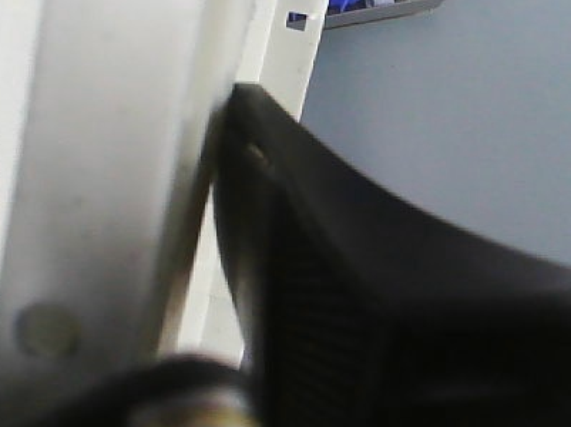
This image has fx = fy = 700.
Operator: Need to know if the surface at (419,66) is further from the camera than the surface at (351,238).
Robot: Yes
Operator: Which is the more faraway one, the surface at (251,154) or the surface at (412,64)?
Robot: The surface at (412,64)
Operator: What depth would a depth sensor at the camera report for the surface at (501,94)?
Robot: 1.032m
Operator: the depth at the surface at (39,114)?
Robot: 0.080m
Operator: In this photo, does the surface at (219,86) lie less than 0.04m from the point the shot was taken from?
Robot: No
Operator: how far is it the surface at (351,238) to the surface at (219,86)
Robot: 0.043m
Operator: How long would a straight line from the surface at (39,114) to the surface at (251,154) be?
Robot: 0.033m
